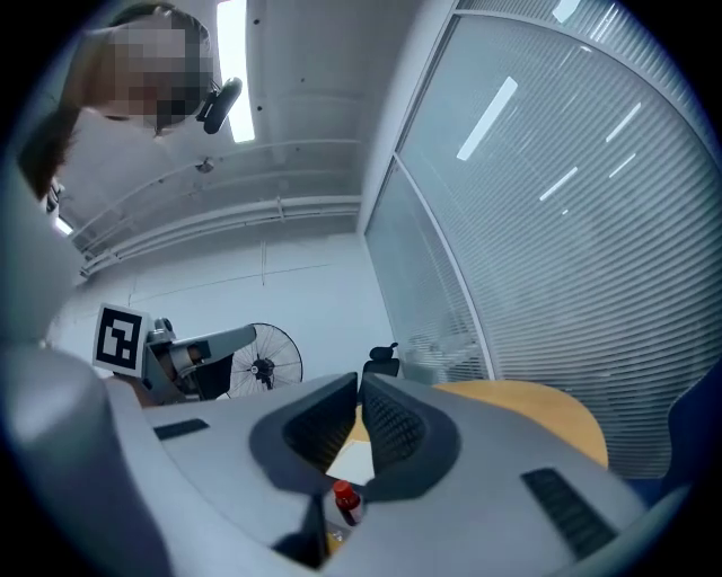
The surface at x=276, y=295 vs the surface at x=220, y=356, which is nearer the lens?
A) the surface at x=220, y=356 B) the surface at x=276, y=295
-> A)
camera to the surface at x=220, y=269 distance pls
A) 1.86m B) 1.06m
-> A)
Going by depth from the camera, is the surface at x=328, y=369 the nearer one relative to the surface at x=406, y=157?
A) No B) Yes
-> A)
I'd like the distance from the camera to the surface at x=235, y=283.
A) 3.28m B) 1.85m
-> B)
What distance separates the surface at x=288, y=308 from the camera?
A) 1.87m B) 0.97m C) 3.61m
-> A)
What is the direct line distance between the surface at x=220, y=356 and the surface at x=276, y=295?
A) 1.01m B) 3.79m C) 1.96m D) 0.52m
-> C)
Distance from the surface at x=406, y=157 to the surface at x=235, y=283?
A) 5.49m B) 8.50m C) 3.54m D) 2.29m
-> D)
